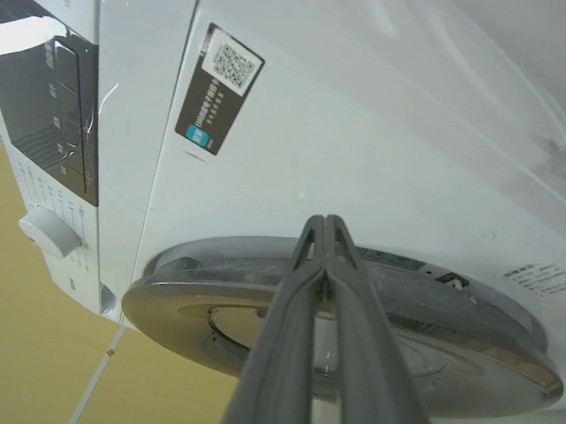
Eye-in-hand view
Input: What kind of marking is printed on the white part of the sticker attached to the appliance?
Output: A black-and-white QR code
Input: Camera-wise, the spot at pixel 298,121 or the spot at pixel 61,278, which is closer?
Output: The spot at pixel 298,121 is nearer the lens.
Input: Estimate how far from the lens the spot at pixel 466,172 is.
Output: It's 14.1 centimetres away.
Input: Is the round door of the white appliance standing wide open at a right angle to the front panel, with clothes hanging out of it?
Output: No, there are no clothes hanging out of the door.
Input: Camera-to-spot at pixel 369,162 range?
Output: That's 15.0 centimetres.
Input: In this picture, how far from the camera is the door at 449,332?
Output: It's 17.5 centimetres away.
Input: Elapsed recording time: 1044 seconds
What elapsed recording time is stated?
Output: 1044 seconds
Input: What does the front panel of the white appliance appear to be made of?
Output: Glossy painted metal
